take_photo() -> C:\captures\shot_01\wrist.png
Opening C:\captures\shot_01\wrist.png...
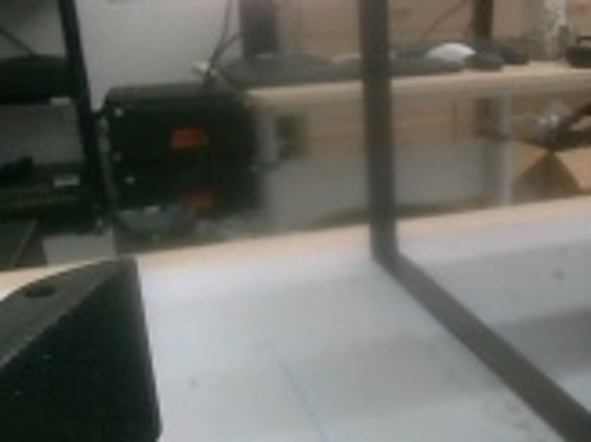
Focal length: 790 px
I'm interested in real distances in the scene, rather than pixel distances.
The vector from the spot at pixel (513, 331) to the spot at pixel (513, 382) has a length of two inches.
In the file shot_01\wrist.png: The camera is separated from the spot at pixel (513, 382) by ten inches.
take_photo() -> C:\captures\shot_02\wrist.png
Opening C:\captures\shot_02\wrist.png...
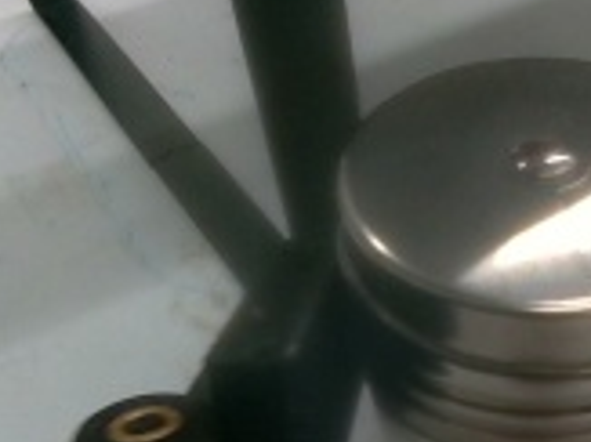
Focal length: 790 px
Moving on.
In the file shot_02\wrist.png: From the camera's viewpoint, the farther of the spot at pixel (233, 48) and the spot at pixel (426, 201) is the spot at pixel (233, 48).
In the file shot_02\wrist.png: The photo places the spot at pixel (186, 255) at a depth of eight inches.
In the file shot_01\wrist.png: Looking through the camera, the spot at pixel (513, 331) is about twelve inches away.
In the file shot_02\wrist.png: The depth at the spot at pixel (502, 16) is ten inches.
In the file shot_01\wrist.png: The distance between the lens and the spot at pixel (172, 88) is one hundred nineteen inches.
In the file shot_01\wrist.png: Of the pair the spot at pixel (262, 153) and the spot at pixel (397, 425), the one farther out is the spot at pixel (262, 153).
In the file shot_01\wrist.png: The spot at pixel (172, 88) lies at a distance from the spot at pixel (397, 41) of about one hundred six inches.
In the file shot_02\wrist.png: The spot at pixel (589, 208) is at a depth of three inches.
